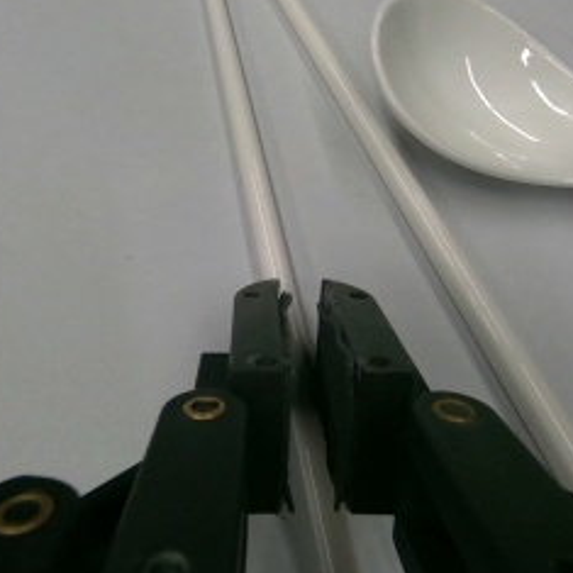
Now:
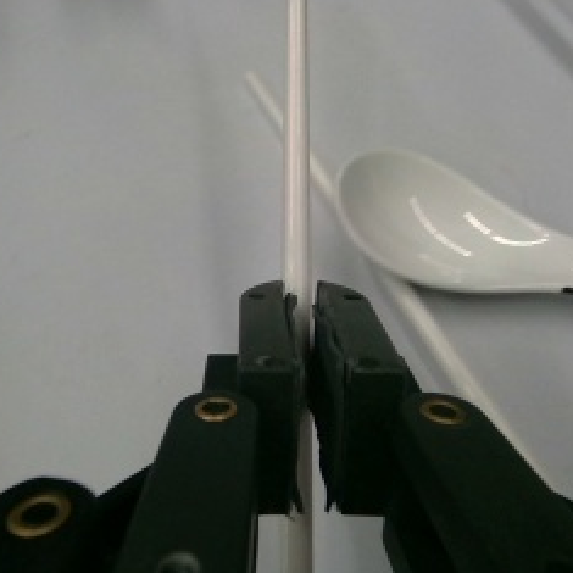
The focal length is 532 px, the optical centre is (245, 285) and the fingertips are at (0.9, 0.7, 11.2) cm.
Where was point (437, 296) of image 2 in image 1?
[487, 181]
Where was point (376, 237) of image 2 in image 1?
[419, 106]
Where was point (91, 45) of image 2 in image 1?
out of view
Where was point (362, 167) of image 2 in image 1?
[406, 11]
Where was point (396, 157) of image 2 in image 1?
[449, 1]
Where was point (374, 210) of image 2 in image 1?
[418, 72]
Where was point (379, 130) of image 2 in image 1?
out of view
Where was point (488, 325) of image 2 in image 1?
[543, 219]
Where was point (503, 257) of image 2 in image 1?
[566, 139]
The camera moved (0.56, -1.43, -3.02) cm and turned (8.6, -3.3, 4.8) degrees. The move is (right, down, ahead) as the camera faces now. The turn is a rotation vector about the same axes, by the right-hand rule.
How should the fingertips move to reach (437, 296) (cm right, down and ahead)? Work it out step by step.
Match in image 1: (487, 181)
Lens distortion: small
Corrected for the turn = (487, 181) rotated by (-8.6, 3.3, -4.8) degrees = (513, 239)
Parallax in x = 513 − 437 = 76 px
Pixels from centre = 513 − 245 = 268 px
Depth = (focal length × move right − pixels from centre × move ahead) / parallax = (532 × 0.56 − 268 × (-3.02)) / 76 = (297.92 − (-809.36)) / 76 = 1107.28 / 76 = 14.6 cm
Right of the camera = (x − centre x) × depth / focal length = (437 − 245) × 14.6 / 532 = 5.3 cm
Down from the camera = (y − centre y) × depth / focal length = (296 − 285) × 14.6 / 532 = 0.3 cm
Offset = (right, down, depth) − fingertips = (5.3, 0.3, 14.6) − (0.9, 0.7, 11.2) = (4.4, -0.4, 3.4) cm
If I closed now, would that point be between the fingertips? no
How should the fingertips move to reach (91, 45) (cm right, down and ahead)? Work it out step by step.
Match in image 1: out of view, so can't triangulate
Depth by eye ≈ 23.1 cm
Right of the camera = (x − centre x) × depth / focal length = (91 − 245) × 23.1 / 532 = -6.7 cm
Down from the camera = (y − centre y) × depth / focal length = (45 − 285) × 23.1 / 532 = -10.4 cm
Offset = (right, down, depth) − fingertips = (-6.7, -10.4, 23.1) − (0.9, 0.7, 11.2) = (-7.6, -11.1, 11.9) cm
If I closed now, would that point be between the fingertips? no
